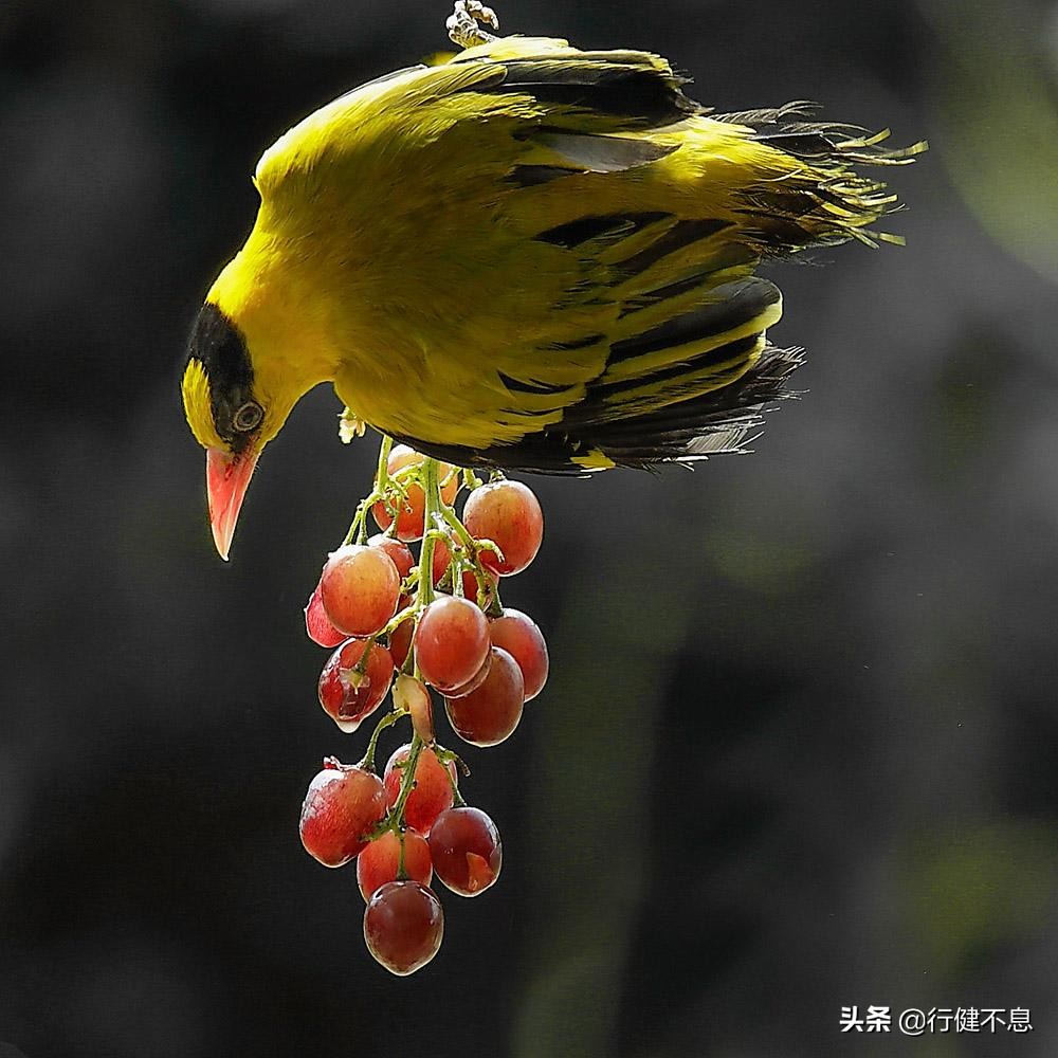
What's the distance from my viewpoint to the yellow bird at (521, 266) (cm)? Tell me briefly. Somewhere near 48.7 centimeters.
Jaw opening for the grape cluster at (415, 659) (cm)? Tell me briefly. About 5.9 centimeters.
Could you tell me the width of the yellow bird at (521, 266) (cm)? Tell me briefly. Approximately 11.8 centimeters.
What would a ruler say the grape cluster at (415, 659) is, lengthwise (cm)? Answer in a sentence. It's 14.0 centimeters long.
